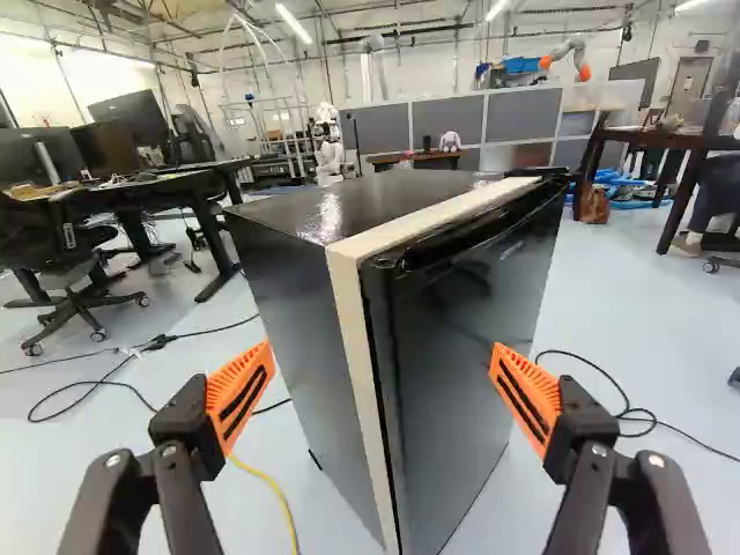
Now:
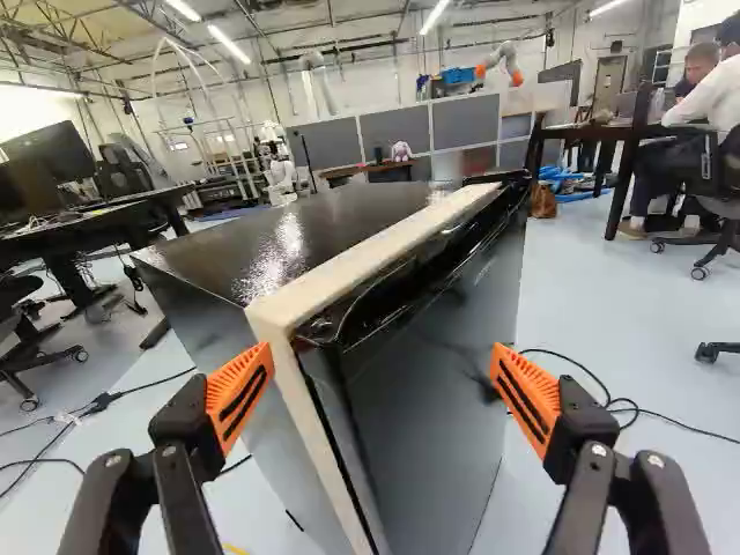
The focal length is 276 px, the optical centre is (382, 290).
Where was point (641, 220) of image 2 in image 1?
[698, 236]
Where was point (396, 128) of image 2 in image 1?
[448, 117]
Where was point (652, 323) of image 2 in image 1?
[690, 342]
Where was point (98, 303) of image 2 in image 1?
[160, 258]
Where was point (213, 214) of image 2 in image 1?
[263, 189]
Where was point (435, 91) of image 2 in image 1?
[494, 81]
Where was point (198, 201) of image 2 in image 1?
[250, 176]
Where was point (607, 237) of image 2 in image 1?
[659, 251]
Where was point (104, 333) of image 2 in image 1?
[164, 285]
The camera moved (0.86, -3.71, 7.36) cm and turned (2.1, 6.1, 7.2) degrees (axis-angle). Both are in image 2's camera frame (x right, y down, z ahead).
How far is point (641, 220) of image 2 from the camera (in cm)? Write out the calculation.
Same point in image 1: (698, 236)
Lens distortion: too large to triangulate
Estimated depth ≈ 196.5 cm
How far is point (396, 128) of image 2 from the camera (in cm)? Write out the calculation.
Same point in image 1: (448, 117)
Lens distortion: small
Without the rotation = (448, 117) rotated by (-2.1, -6.1, -7.2) degrees = (396, 128)
Parallax in x = 396 - 396 = 0 px, too small to triangulate
Estimated depth ≈ 324.3 cm
